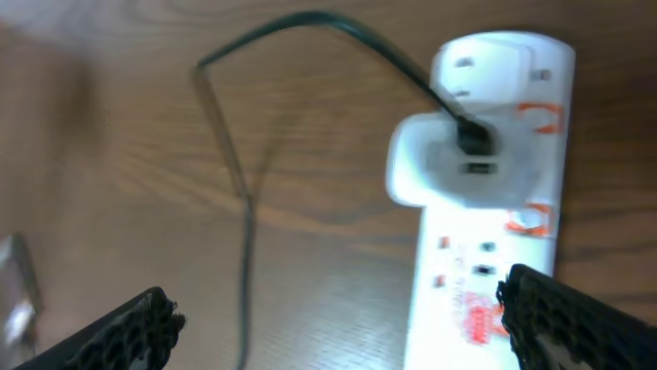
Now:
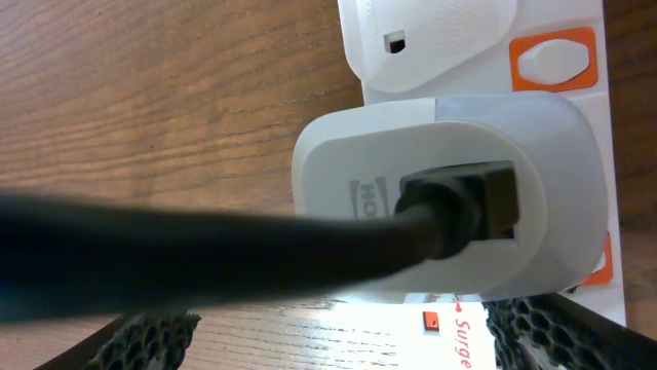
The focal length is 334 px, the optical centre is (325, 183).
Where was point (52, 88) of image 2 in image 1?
[234, 75]
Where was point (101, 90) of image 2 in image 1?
[268, 83]
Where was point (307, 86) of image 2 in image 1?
[404, 108]
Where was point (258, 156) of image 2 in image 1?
[361, 142]
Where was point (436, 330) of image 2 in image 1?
[447, 247]
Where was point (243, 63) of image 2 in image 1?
[369, 87]
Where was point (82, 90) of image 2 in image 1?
[255, 80]
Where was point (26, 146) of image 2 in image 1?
[199, 106]
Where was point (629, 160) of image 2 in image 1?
[575, 184]
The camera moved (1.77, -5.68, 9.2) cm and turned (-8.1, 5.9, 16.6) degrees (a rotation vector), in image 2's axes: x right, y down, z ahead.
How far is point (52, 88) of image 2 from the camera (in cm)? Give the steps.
Match in image 1: (234, 75)
Lens distortion: small
Corrected for the turn = (234, 75) rotated by (8.1, -5.9, -16.6) degrees = (153, 55)
Disparity in x = 153 - 52 = 101 px
Pixels from centre = 153 - 325 = -172 px
Depth = (focal length × move right - pixels from centre × move ahead) / disparity = (334 × 1.77 - (-172) × 9.2) / 101 = (591.18 - (-1582.4)) / 101 = 2173.58 / 101 = 21.5 cm
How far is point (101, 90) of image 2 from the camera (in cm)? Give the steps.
Match in image 1: (268, 83)
Lens distortion: small
Corrected for the turn = (268, 83) rotated by (8.1, -5.9, -16.6) degrees = (193, 54)
Disparity in x = 193 - 101 = 92 px
Pixels from centre = 193 - 325 = -132 px
Depth = (focal length × move right - pixels from centre × move ahead) / disparity = (334 × 1.77 - (-132) × 9.2) / 92 = (591.18 - (-1214.4)) / 92 = 1805.58 / 92 = 19.6 cm
